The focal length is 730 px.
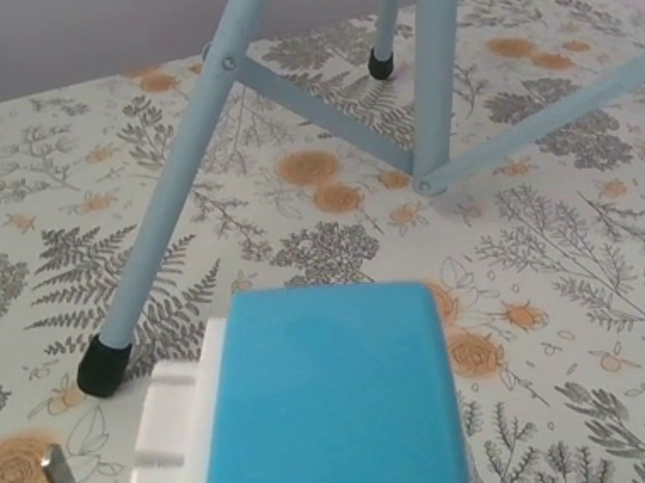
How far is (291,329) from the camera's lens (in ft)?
0.270

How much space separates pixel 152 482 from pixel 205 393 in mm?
10

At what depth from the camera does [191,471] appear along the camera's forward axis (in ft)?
0.228

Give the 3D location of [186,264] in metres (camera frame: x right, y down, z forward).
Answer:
(-0.073, 0.013, 0.406)

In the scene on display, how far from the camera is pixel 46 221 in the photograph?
447 mm

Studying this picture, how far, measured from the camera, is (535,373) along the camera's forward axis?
1.074 ft

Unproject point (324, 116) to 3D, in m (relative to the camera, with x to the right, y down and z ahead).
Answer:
(0.002, -0.058, 0.344)

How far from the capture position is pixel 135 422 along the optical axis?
0.323m

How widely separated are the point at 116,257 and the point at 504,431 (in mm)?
233

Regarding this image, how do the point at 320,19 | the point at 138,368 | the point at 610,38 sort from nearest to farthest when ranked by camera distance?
the point at 138,368 < the point at 610,38 < the point at 320,19

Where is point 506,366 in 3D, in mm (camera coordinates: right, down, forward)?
(85, 58, 331)

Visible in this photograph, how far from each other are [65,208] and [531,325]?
0.285 m

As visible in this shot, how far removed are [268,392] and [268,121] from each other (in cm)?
46.4

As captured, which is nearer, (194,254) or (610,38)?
(194,254)

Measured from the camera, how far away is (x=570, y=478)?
282 mm

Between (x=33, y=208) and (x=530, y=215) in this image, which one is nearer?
(x=530, y=215)

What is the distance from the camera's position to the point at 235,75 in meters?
0.291

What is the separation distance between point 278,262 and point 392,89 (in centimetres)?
21.2

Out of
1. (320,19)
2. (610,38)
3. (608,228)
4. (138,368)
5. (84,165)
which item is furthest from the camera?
(320,19)

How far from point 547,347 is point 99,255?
247 mm

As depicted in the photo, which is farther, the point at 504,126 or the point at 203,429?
the point at 504,126

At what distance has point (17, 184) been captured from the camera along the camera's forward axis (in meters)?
0.480

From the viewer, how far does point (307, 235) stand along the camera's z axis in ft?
1.375
